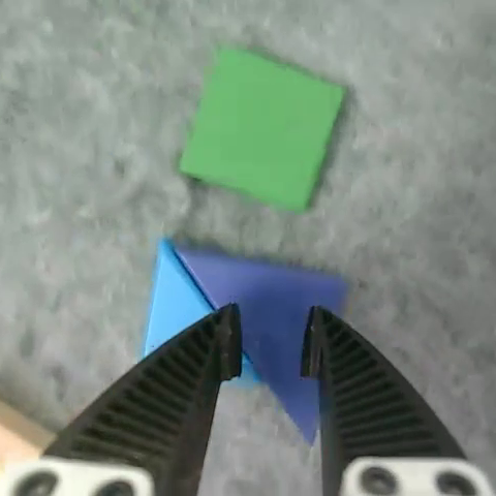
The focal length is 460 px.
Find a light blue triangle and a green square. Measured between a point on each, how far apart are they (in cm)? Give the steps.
Light blue triangle: at (179, 304), depth ≈ 13.0 cm
Green square: at (266, 116), depth ≈ 13.1 cm
Gap across the image ≈ 5.8 cm
Depth gap = 13.1 − 13.0 = 0.1 cm
Straight-line distance = √(gap across the image² + depth gap²) = √(5.8² + 0.1²) = 5.8 cm
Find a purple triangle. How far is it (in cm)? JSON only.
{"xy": [275, 297], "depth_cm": 13.2}
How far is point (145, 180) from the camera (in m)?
0.137
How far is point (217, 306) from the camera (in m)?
0.131
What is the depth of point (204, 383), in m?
0.100
